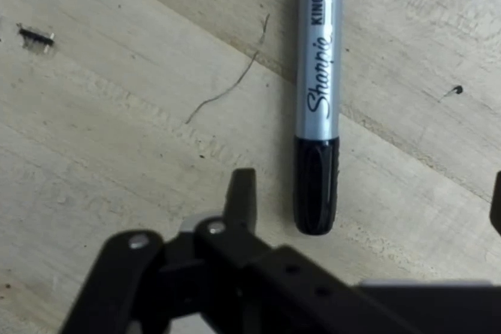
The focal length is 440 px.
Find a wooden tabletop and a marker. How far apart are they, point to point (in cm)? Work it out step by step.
Wooden tabletop: pixel (105, 120), depth ~ 22.2 cm
Marker: pixel (318, 84), depth ~ 20.3 cm
Gap across the image ~ 10.8 cm
Depth gap = 22.2 - 20.3 = 1.9 cm
Total distance = sqrt(gap across the image**2 + depth gap**2) = sqrt(10.8**2 + 1.9**2) = 11.0 cm
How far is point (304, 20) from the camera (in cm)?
20.1
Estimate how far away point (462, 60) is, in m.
0.23
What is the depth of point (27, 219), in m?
0.23
